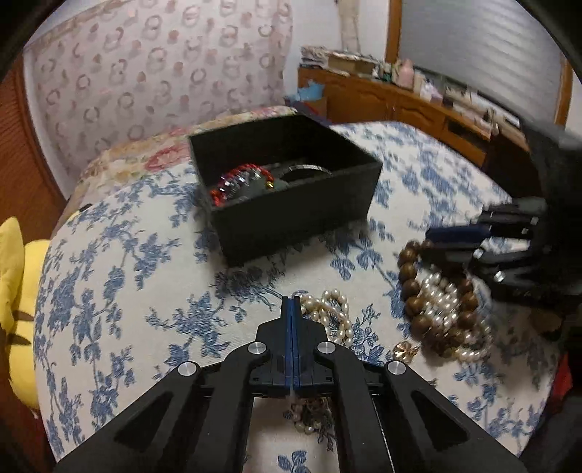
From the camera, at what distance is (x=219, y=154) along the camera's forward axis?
205 millimetres

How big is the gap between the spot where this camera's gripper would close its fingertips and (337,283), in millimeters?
39

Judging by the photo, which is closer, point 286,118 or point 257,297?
point 257,297

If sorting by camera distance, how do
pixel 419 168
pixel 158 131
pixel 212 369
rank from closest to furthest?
pixel 212 369
pixel 419 168
pixel 158 131

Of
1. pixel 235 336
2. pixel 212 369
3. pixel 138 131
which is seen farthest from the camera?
pixel 138 131

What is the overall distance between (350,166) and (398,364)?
0.535 feet

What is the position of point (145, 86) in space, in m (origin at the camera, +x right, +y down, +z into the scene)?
(-1.149, -1.279, 1.137)

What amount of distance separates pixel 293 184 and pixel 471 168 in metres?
0.386

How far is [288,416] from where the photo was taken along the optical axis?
0.095 m

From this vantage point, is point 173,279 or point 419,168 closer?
point 173,279

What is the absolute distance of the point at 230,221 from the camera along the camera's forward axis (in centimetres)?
12.3

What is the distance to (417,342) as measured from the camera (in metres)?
0.120

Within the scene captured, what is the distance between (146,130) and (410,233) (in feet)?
6.749

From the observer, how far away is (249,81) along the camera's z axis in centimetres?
156.8

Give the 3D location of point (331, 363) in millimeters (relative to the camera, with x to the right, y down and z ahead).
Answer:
(14, 40, 69)

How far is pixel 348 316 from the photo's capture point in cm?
13.4

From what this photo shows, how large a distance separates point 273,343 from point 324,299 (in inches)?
2.55

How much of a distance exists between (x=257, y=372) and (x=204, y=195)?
0.099m

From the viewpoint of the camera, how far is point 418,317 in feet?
0.407

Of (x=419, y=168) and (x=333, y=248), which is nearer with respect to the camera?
(x=333, y=248)

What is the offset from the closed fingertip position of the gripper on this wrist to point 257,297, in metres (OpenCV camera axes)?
(-0.022, -0.002, 0.012)

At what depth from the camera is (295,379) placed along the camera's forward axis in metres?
0.067

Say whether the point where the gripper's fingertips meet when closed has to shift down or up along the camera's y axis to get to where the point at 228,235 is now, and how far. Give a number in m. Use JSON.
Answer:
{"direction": "up", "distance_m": 0.042}

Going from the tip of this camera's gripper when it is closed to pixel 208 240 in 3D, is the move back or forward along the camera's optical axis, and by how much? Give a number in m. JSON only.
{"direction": "forward", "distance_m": 0.042}

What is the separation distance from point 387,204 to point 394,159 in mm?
113

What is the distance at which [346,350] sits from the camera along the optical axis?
7.5cm

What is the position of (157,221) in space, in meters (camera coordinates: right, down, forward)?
(-0.128, -0.025, 0.187)
